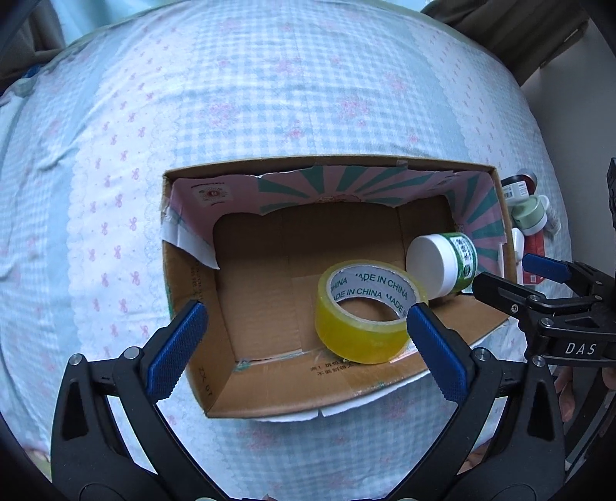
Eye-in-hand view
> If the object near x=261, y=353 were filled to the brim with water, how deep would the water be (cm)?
9.0
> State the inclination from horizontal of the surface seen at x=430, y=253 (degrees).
85
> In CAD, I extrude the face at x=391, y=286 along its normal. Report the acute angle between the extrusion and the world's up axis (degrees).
63
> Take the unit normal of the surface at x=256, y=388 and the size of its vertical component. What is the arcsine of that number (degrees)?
4
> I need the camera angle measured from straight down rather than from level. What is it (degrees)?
10
